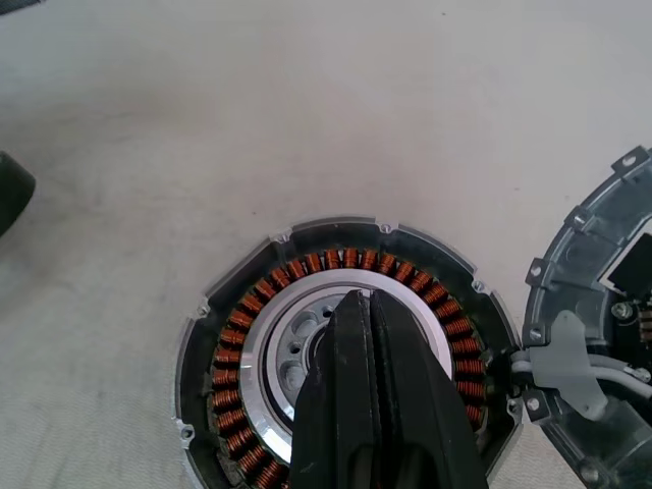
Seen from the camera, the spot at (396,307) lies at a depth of 0.09 meters.
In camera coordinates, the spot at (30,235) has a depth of 0.18 meters.
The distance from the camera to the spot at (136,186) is 0.19 meters.
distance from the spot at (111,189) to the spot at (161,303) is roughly 0.07 meters
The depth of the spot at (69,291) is 0.16 meters.
